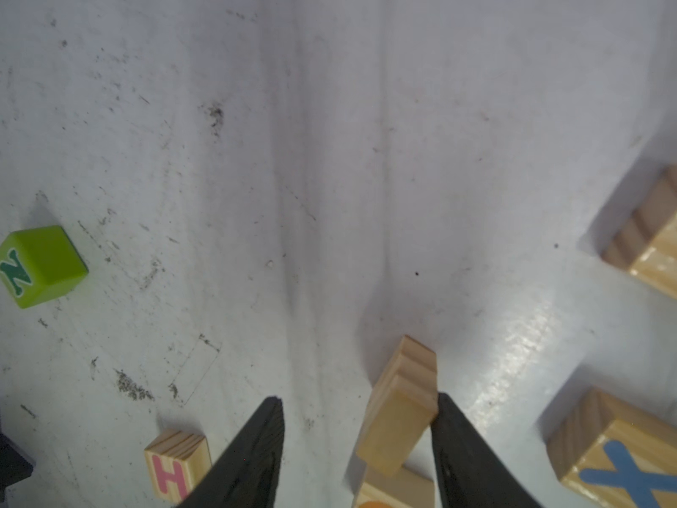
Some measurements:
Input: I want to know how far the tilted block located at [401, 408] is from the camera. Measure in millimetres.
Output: 87 mm
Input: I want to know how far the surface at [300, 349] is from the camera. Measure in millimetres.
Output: 130 mm
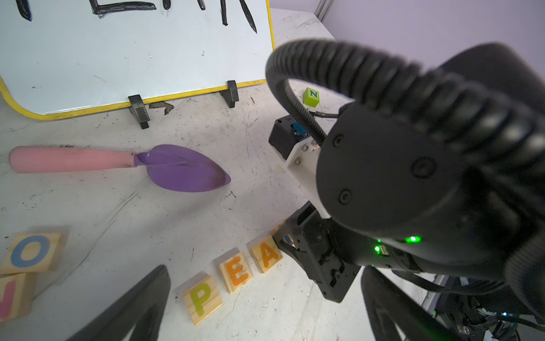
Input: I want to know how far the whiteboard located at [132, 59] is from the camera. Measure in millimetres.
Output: 238 mm
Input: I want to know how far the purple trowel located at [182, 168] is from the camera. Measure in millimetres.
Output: 229 mm
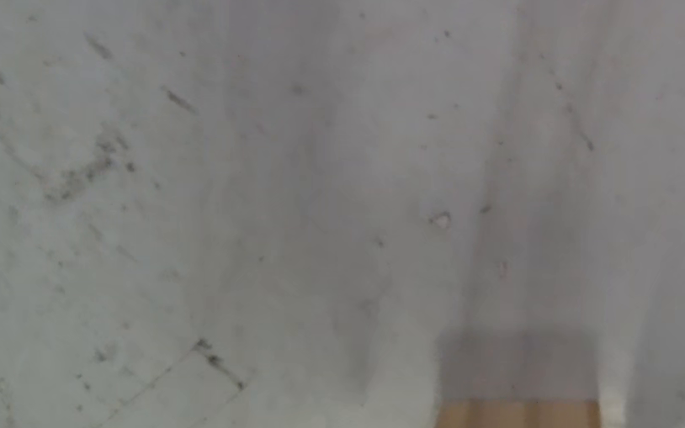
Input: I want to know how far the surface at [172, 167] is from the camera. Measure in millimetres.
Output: 117 mm
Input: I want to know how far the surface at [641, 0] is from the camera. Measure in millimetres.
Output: 76 mm
